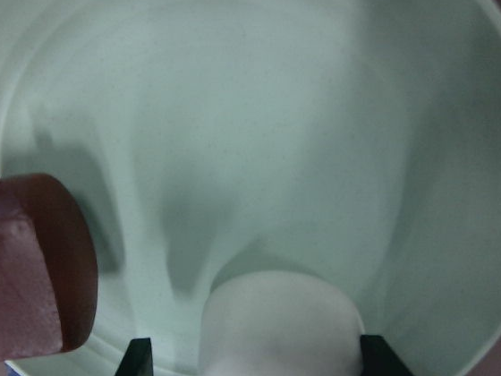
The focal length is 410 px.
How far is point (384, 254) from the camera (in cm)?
14.6
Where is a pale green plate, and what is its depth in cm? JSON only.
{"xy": [245, 124], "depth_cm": 13.6}
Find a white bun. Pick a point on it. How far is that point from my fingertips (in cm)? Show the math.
Where the fingertips would meet: at (252, 355), depth ≈ 16.0 cm
White bun: at (276, 343), depth ≈ 13.6 cm
Ahead = object depth − fingertip depth = 13.6 − 16.0 = -2.4 cm
Right of the fingertips ≈ 0.6 cm
Down from the fingertips ≈ -1.3 cm
Distance = √(ahead² + right² + down²) = √((-2.4)² + 0.6² + (-1.3)²) = 2.8 cm
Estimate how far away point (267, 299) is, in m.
0.144
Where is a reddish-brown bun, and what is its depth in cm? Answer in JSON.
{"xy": [17, 263], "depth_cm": 12.3}
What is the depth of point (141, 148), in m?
0.144
